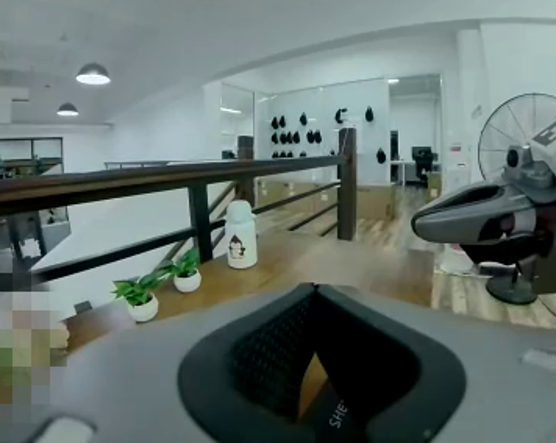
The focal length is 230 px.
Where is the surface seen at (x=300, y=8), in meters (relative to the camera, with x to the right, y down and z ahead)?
(0.164, -2.167, 1.797)

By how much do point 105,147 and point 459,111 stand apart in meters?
7.408

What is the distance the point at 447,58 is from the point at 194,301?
13.781 ft

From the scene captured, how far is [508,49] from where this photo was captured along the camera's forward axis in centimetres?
96.1

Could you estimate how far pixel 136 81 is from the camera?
357.3cm

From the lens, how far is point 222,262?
709 mm

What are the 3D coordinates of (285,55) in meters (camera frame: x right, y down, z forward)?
(0.029, -1.761, 2.116)

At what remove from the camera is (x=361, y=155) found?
3823mm

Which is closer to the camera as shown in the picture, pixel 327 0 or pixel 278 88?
pixel 327 0

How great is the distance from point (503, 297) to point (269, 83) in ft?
16.092

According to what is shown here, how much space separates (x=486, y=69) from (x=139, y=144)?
559.0cm

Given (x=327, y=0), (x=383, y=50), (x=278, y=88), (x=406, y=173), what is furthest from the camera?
(x=406, y=173)

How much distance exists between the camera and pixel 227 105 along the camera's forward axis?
4.000m

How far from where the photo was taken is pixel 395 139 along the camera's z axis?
5.108m

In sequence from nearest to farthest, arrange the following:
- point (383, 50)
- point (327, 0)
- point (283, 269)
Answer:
point (283, 269)
point (327, 0)
point (383, 50)

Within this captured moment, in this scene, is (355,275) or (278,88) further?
(278,88)

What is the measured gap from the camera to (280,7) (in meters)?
1.902

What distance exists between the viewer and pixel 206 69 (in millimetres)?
2686

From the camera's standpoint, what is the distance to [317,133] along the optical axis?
4143 mm

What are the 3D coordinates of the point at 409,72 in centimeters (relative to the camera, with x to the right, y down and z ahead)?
(205.3, -230.8, 284.1)

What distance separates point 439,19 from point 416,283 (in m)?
2.132

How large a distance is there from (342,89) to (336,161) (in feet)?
8.886

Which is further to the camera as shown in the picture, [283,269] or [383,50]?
[383,50]
